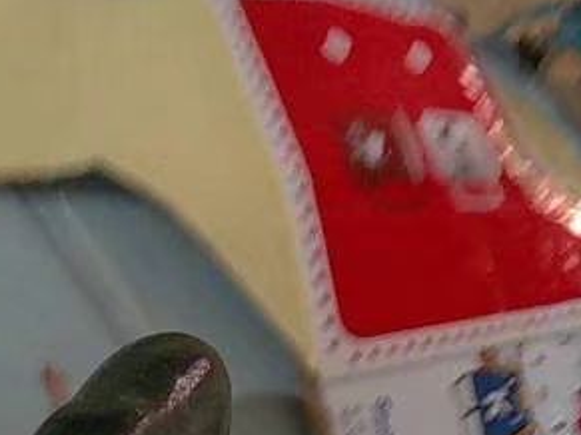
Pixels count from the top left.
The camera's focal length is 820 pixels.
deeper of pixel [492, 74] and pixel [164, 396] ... Pixel [492, 74]
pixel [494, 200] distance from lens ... 0.166 m
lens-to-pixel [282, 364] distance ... 0.135 m
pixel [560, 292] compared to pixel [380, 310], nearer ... Pixel [380, 310]
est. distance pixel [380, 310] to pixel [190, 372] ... 0.057 m
